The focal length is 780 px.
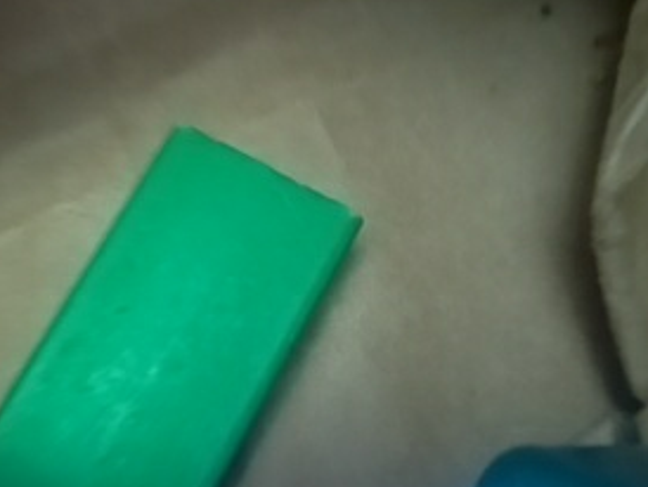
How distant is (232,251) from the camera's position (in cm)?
10.7

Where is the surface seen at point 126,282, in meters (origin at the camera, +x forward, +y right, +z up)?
(0.103, -0.026, -0.005)

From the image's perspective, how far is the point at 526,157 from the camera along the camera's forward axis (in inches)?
5.13

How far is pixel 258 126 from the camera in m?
0.125

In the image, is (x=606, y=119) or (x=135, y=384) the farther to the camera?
(x=606, y=119)

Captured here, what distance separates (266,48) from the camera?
0.419 feet

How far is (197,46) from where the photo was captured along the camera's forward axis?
0.125m

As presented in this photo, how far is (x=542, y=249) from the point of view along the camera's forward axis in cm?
12.7

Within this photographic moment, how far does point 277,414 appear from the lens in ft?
0.381

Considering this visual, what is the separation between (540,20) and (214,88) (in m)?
0.054

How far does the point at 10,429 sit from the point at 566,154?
3.68 inches

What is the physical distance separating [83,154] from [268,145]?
29mm

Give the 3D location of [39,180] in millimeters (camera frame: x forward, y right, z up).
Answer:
(118, -44, 10)

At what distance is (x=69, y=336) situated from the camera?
0.100 m

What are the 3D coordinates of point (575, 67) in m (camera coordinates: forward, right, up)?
(0.134, 0.040, 0.028)

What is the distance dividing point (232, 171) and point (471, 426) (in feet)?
0.168

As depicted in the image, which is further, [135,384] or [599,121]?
[599,121]

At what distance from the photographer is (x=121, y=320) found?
4.03 inches
